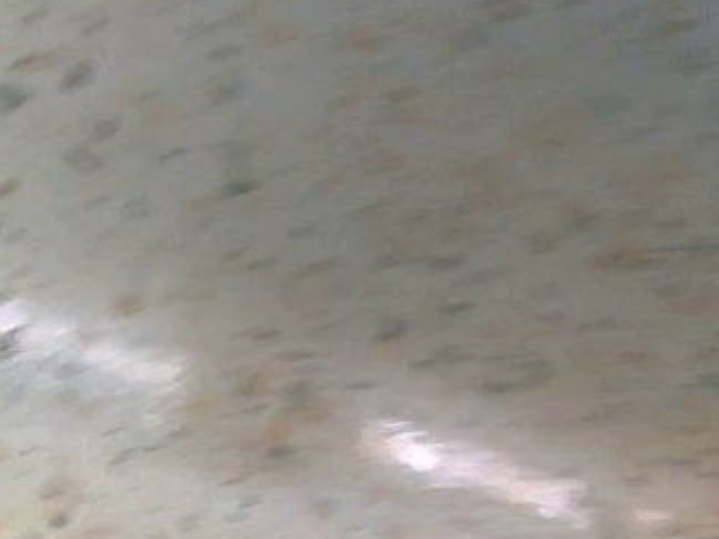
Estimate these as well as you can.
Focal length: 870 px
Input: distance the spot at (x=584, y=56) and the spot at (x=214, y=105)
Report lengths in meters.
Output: 0.04 m
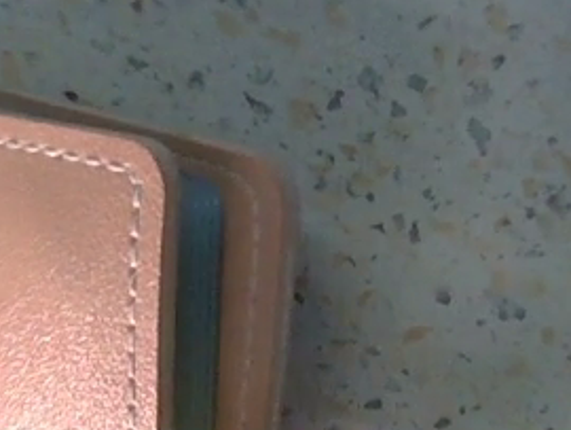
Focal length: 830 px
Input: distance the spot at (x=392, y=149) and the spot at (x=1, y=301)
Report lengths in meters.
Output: 0.05 m
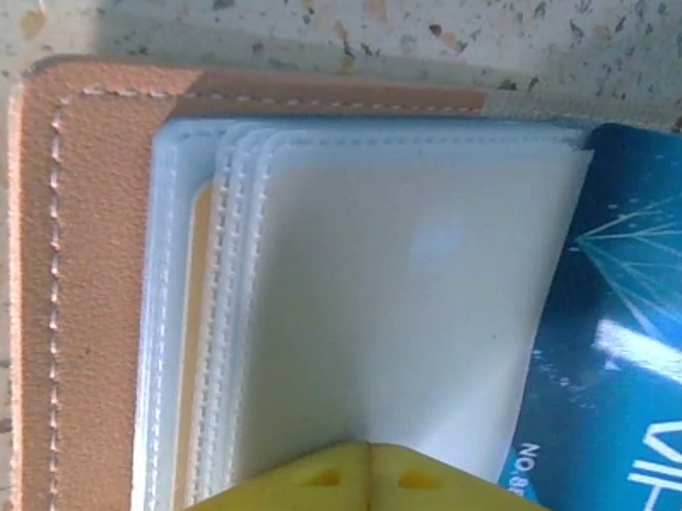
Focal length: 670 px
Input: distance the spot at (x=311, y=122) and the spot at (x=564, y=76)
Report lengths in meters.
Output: 0.05 m
